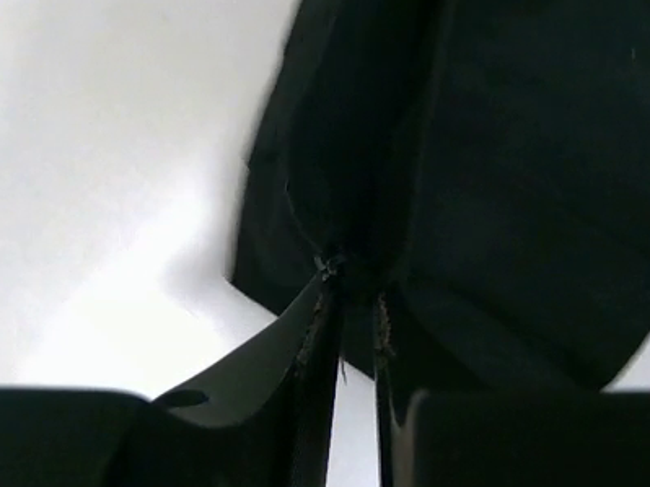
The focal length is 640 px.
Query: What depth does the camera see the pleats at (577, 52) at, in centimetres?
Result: 29.2 centimetres.
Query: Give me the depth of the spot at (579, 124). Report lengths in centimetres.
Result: 29.6 centimetres.
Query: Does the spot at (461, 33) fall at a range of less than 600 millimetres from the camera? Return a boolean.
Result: True
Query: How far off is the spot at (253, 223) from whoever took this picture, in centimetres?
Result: 29.9 centimetres.
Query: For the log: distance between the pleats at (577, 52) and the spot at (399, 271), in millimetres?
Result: 135 millimetres.
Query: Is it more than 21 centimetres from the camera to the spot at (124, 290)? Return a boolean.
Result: True
